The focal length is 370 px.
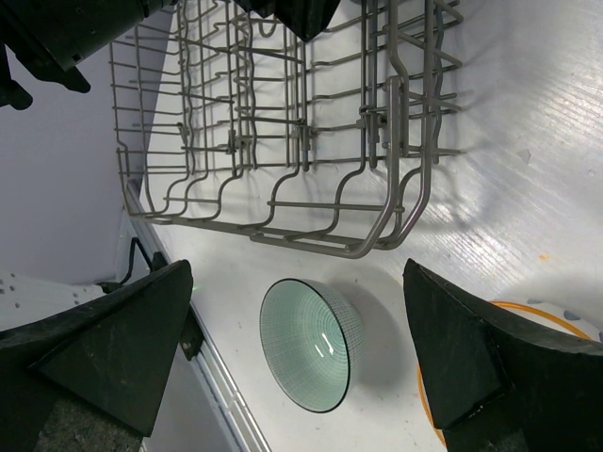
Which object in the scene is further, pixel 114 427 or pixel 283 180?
pixel 283 180

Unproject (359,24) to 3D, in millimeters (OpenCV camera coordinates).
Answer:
(42, -166, 308)

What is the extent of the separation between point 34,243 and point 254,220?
1.900 ft

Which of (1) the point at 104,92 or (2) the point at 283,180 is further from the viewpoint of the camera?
(1) the point at 104,92

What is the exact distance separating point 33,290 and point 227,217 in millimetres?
229

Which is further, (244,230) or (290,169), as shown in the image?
(290,169)

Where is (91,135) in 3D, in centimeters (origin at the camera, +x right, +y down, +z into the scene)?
(-39.5, -16.2, 67.0)

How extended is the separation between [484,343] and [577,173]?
0.182m

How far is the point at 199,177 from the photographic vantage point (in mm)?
537

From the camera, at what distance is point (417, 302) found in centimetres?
12.8

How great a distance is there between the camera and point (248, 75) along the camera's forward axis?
426 millimetres

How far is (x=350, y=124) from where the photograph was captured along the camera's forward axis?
1.060ft

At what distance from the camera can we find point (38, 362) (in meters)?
0.066

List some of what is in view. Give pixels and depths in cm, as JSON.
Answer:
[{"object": "pale green bowl", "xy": [311, 344], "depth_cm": 35.8}, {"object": "orange-rimmed bowl", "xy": [551, 315], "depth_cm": 18.6}]

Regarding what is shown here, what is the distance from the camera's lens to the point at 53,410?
7.1 cm

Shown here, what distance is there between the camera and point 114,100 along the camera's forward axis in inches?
23.77

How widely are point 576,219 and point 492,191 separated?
5.0 cm

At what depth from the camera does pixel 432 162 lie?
10.70 inches
